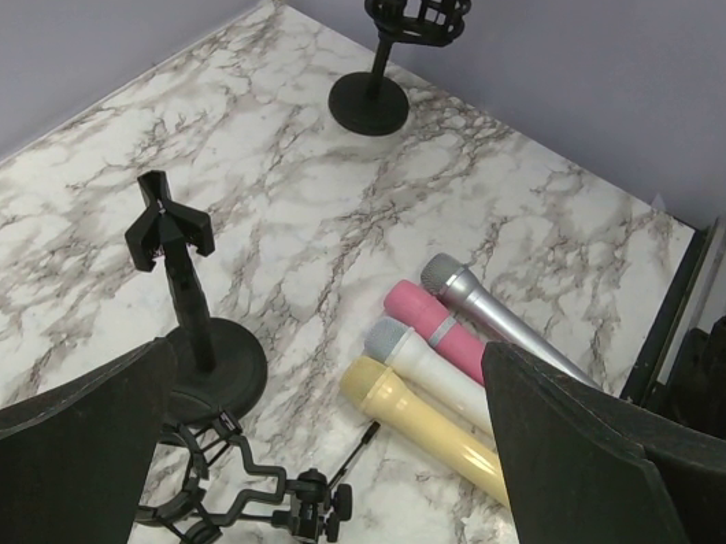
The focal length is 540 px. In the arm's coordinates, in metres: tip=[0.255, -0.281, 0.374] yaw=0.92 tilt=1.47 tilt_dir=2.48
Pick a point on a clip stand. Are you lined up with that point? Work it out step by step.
Clip stand: pixel (186, 298)
Spot straight below the gripper: (306, 498)
Error right in the image ≈ -0.090 m
Error up in the image ≈ 0.139 m
Image right, in the arm's axes = (cos(yaw), sin(yaw)) = (cos(0.92), sin(0.92)) = (0.606, 0.796)
Image up, in the arm's axes = (-sin(yaw), cos(yaw)) = (-0.796, 0.606)
Move = error right × image right + error up × image up = -0.090 × (0.606, 0.796) + 0.139 × (-0.796, 0.606) = (-0.165, 0.013) m
New position = tip + move = (0.255, -0.281) + (-0.165, 0.013) = (0.090, -0.268) m
Length of the move = √((-0.165)² + 0.013²) = 0.166 m
Lined up (within 0.02 m)? 0.166 ≥ 0.02, so no
